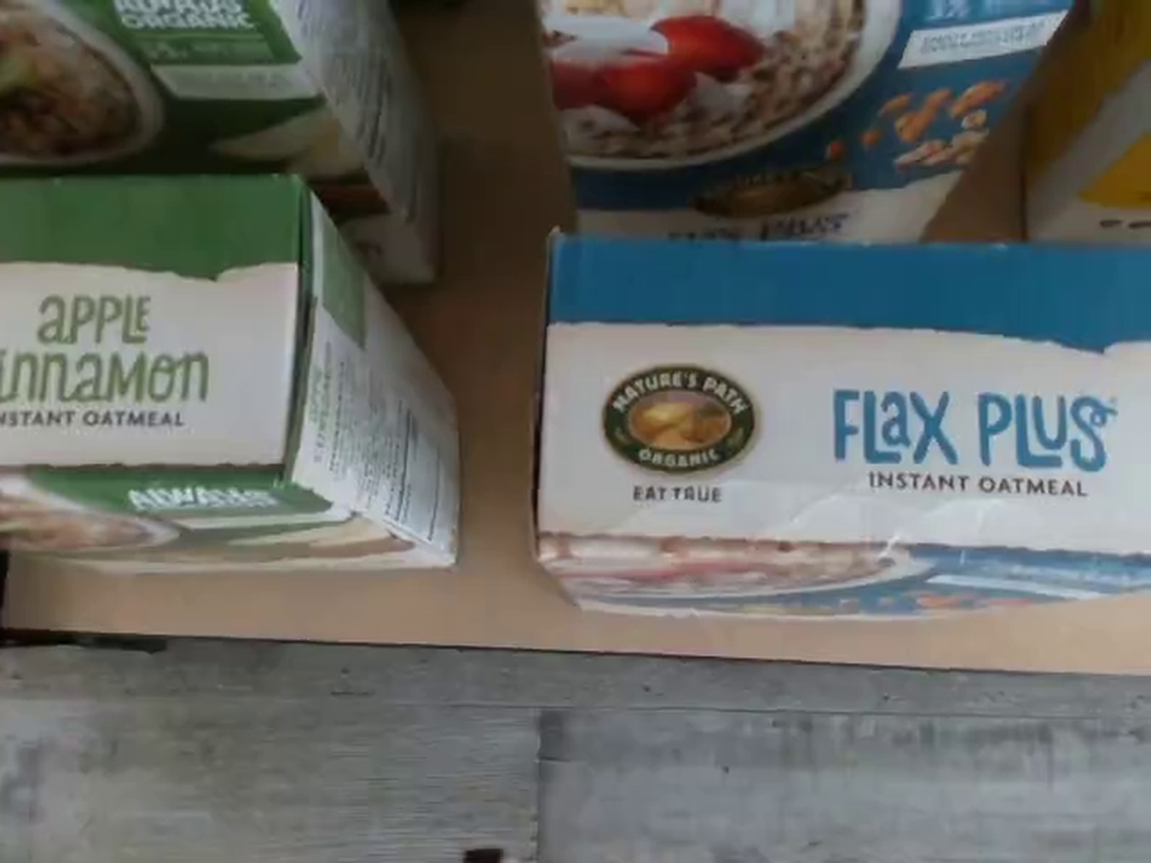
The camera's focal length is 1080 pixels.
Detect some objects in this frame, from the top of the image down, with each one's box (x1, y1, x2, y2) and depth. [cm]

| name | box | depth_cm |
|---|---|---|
| green oatmeal box | [0, 0, 437, 282] | 27.9 |
| brown cardboard sheet | [5, 0, 1151, 672] | 44.4 |
| blue oatmeal box | [540, 0, 1074, 241] | 29.0 |
| green oatmeal box | [0, 174, 459, 574] | 21.5 |
| blue oatmeal box | [538, 237, 1151, 618] | 20.6 |

